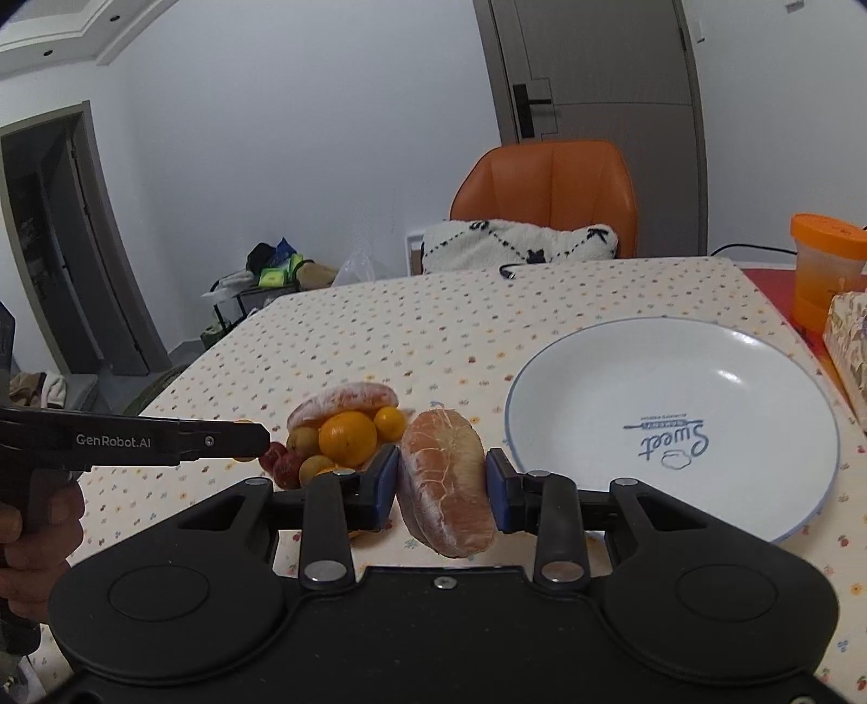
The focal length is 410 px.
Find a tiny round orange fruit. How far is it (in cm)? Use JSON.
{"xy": [347, 436], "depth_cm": 25.2}
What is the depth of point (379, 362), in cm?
38.6
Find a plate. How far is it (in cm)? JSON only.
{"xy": [693, 409], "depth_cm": 23.5}
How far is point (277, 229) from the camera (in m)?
1.910
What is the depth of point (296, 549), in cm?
20.8
